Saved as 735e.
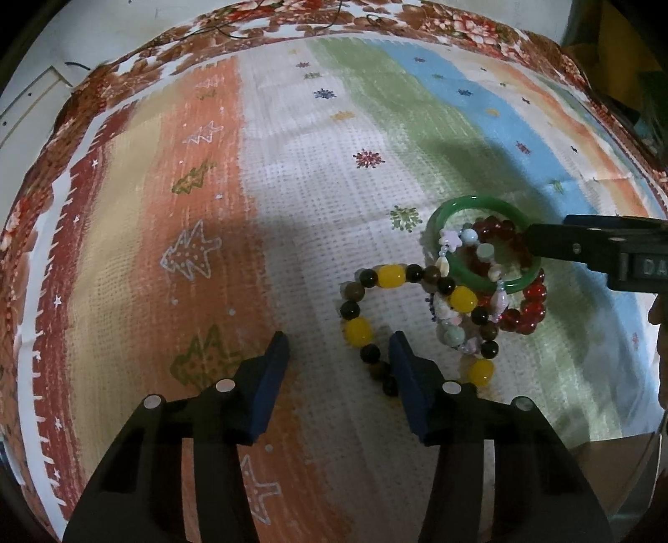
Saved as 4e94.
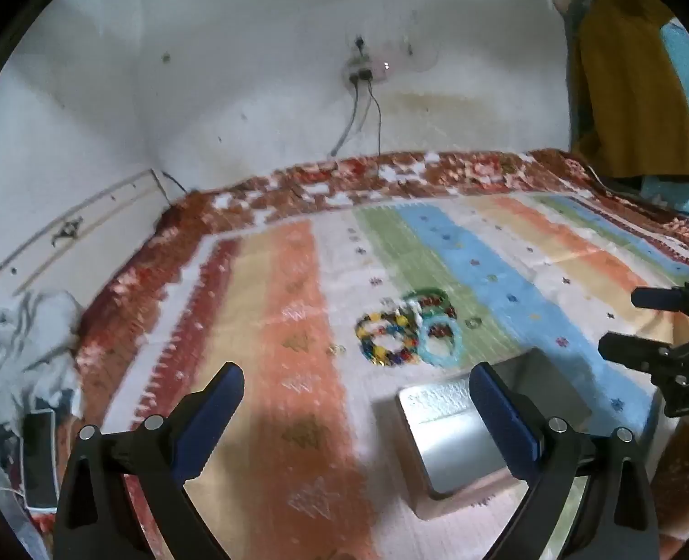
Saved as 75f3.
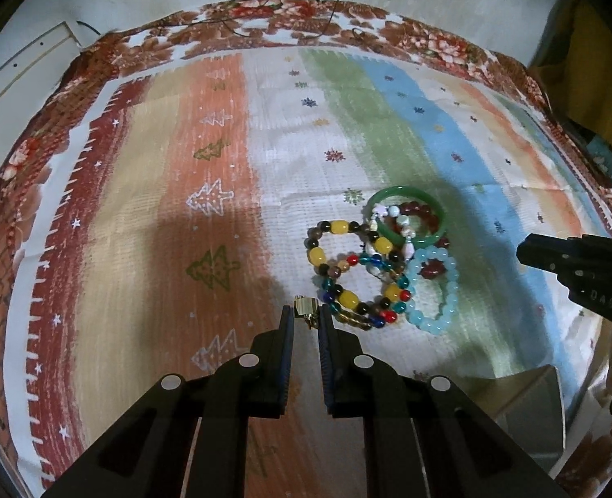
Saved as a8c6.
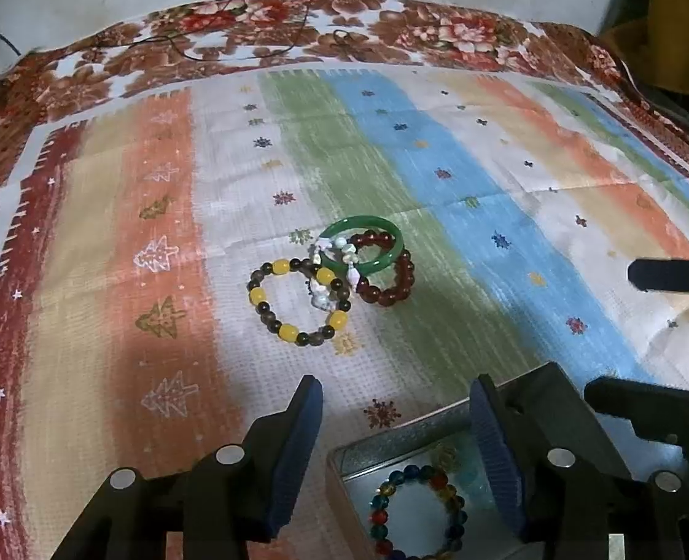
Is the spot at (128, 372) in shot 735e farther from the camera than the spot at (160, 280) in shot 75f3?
No.
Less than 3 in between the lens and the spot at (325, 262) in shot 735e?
No.
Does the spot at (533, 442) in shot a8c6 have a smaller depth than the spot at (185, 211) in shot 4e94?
Yes.
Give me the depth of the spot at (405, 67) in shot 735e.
Approximately 10.4 in.
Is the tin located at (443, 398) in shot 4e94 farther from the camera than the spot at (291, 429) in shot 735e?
Yes.
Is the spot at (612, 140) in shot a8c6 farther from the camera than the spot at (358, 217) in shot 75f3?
Yes.
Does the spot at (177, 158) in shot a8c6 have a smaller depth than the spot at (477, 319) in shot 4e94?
No.
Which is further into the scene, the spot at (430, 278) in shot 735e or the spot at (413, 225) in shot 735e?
The spot at (413, 225) in shot 735e.
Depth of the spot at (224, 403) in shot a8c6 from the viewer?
Approximately 9.0 in.
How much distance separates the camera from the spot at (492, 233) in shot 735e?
Approximately 5.8 in.
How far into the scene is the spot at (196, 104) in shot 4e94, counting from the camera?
Approximately 35.0 in.
